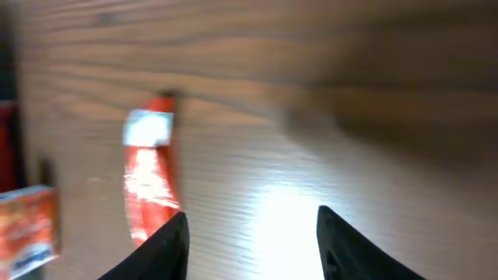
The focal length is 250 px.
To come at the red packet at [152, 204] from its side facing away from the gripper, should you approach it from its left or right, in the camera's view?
left
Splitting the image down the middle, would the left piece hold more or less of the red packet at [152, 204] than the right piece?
more
